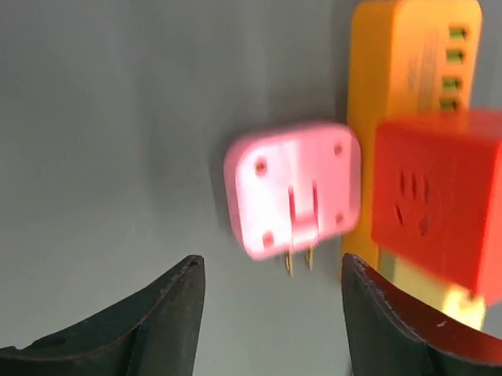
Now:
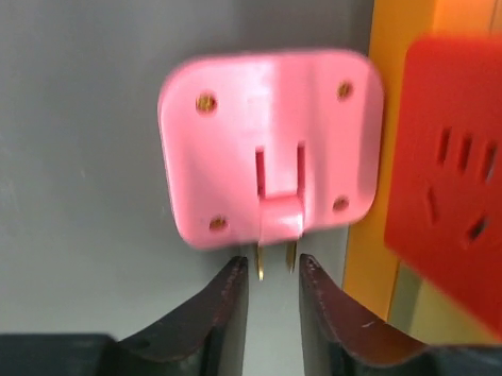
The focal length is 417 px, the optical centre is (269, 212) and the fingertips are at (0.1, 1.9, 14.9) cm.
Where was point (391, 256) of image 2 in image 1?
[375, 245]
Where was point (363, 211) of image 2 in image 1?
[353, 221]
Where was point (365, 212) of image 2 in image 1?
[354, 222]
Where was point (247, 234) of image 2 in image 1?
[285, 245]
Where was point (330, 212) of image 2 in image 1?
[334, 224]
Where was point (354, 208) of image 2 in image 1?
[348, 220]
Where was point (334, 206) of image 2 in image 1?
[336, 220]
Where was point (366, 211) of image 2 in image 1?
[355, 221]
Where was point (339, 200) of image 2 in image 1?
[338, 216]
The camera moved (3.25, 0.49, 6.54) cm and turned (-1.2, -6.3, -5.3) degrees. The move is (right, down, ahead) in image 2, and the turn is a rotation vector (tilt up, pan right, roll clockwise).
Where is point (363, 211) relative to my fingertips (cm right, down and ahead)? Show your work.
In image 1: (353, 221)
Lens distortion: small
Corrected for the turn = (353, 221) rotated by (1.2, 6.3, 5.3) degrees = (401, 223)
Shift in x = 401 - 363 = 38 px
Pixels from centre = 401 - 269 = 132 px
Depth = (focal length * move right - pixels from centre * move ahead) / shift = (417 * 3.25 - 132 * 6.54) / 38 = (1355.25 - 863.28) / 38 = 491.97 / 38 = 12.9 cm
Right of the camera = (x - centre x) * depth / focal length = (363 - 269) * 12.9 / 417 = 2.9 cm
Down from the camera = (y - centre y) * depth / focal length = (211 - 212) * 12.9 / 417 = 0.0 cm
Offset = (right, down, depth) - fingertips = (2.9, 0.0, 12.9) - (0.1, 1.9, 14.9) = (2.8, -1.9, -2.0) cm
Is that point where the fingertips would close? no
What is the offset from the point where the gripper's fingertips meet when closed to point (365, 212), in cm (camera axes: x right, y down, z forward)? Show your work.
In image 1: (354, 222)
Lens distortion: small
Corrected for the turn = (354, 222) rotated by (1.2, 6.3, 5.3) degrees = (402, 224)
Shift in x = 402 - 365 = 37 px
Pixels from centre = 402 - 269 = 133 px
Depth = (focal length * move right - pixels from centre * move ahead) / shift = (417 * 3.25 - 133 * 6.54) / 37 = (1355.25 - 869.82) / 37 = 485.43 / 37 = 13.1 cm
Right of the camera = (x - centre x) * depth / focal length = (365 - 269) * 13.1 / 417 = 3.0 cm
Down from the camera = (y - centre y) * depth / focal length = (212 - 212) * 13.1 / 417 = 0.0 cm
Offset = (right, down, depth) - fingertips = (3.0, 0.0, 13.1) - (0.1, 1.9, 14.9) = (2.9, -1.9, -1.8) cm
Is that point where the fingertips would close? no
